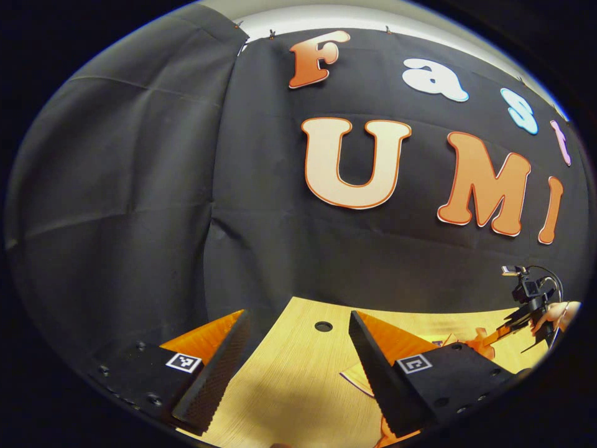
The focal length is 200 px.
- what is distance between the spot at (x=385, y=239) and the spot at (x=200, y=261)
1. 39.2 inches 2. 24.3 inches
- 2. 24.3 inches
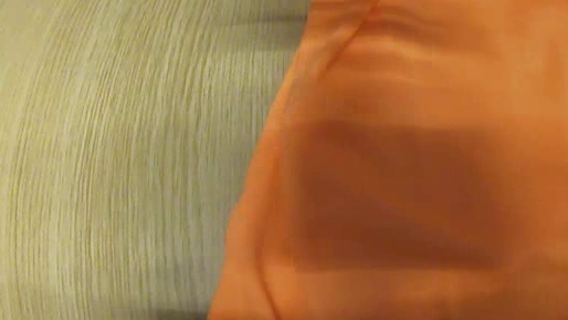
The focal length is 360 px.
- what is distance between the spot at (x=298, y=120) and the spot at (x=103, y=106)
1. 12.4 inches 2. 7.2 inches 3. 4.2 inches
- 3. 4.2 inches
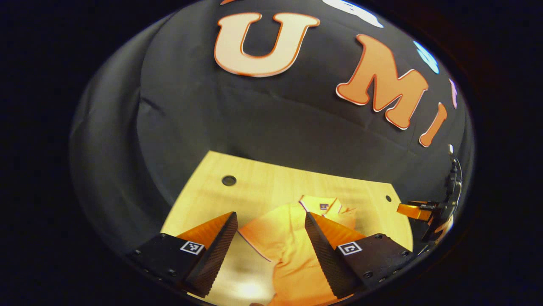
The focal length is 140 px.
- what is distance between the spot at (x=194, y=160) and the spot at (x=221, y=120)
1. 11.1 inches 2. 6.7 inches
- 1. 11.1 inches
